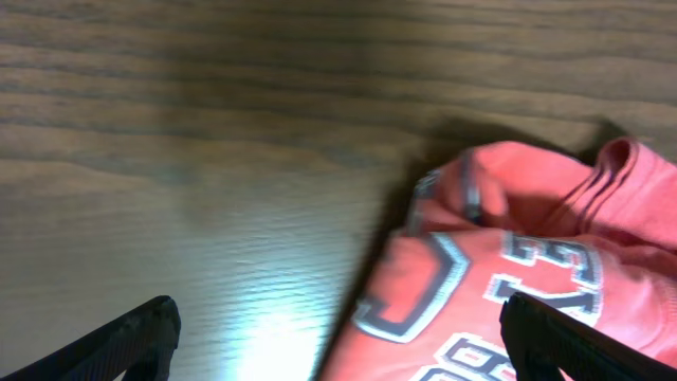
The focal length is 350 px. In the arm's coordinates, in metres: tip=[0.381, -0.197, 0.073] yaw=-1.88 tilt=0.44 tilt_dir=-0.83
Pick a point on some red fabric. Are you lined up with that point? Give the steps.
Red fabric: pixel (561, 211)
Where the gripper would land: (302, 245)
Error right in the picture ≈ 0.137 m
Error up in the picture ≈ 0.018 m
Picture right, in the arm's axes = (cos(yaw), sin(yaw)) = (cos(-1.88), sin(-1.88)) = (-0.304, -0.953)
Picture up, in the arm's axes = (-sin(yaw), cos(yaw)) = (0.953, -0.304)
Move = error right × picture right + error up × picture up = 0.137 × (-0.304, -0.953) + 0.018 × (0.953, -0.304) = (-0.024, -0.136) m
Target = tip + move = (0.381, -0.197) + (-0.024, -0.136) = (0.357, -0.333) m
Distance to move = √((-0.024)² + (-0.136)²) = 0.138 m
Lined up (within 0.02 m)? 0.138 ≥ 0.02, so no
